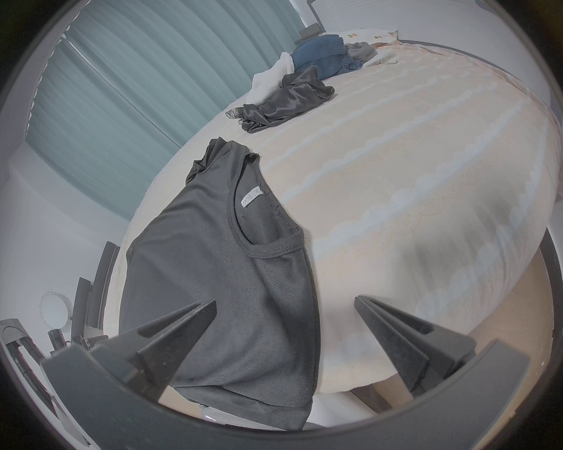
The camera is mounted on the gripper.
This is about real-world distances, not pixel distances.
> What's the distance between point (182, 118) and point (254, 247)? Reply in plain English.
Between point (182, 118) and point (254, 247), the distance is 68.4in.
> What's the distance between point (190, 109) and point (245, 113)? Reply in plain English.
Between point (190, 109) and point (245, 113), the distance is 55.3in.
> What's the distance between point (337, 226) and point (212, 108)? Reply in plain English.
Between point (337, 226) and point (212, 108), the distance is 66.3in.
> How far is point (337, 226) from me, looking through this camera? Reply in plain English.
The depth of point (337, 226) is 4.8in.
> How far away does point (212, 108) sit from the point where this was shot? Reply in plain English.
In this image, the depth of point (212, 108) is roughly 45.8in.
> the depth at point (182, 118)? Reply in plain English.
The camera depth at point (182, 118) is 44.8in.
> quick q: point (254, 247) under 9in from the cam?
yes
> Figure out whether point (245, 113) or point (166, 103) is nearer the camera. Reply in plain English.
Weighing point (166, 103) against point (245, 113) for camera distance, the nearer is point (245, 113).
